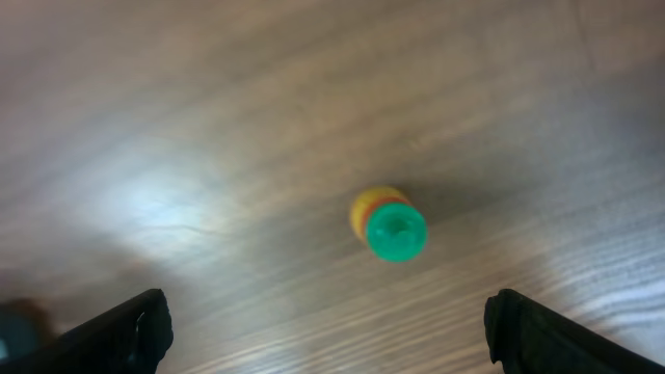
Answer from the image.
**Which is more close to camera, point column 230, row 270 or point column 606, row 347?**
point column 606, row 347

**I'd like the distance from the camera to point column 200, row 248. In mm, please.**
395

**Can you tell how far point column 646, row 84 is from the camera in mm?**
350

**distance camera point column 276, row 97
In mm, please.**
384

